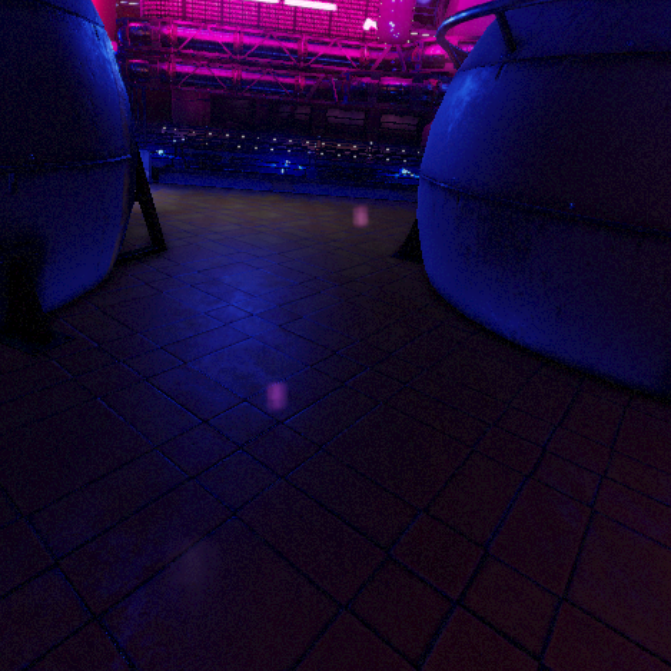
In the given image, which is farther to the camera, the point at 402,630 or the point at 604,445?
the point at 604,445

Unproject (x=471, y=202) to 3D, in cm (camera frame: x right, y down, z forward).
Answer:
(166, -165, 552)

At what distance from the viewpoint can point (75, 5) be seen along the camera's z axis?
4639mm

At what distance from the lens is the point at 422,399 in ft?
14.6

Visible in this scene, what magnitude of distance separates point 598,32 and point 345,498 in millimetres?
4922

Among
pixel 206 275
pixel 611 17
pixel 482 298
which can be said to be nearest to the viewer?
pixel 611 17

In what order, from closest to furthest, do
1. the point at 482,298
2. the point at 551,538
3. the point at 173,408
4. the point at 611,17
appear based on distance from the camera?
the point at 551,538, the point at 173,408, the point at 611,17, the point at 482,298

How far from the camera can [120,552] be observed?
2.71 m

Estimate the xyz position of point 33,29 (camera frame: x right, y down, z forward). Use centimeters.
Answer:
(-287, -291, 402)

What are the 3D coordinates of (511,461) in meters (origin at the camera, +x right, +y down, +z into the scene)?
(1.40, 0.98, 3.79)

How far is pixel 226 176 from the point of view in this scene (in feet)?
57.9

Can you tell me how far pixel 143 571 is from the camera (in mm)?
2628

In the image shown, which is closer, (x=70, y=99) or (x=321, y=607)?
(x=321, y=607)

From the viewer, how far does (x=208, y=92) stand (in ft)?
119

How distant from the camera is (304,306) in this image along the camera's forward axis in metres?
6.20

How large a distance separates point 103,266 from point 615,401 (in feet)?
20.4

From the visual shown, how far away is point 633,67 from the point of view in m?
4.05

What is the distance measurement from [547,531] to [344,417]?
5.56ft

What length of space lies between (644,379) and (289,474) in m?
3.87

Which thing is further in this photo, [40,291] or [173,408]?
[40,291]

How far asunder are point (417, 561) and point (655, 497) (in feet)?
6.70

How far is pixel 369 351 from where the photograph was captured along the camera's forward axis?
5234mm

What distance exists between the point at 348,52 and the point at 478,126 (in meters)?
35.6
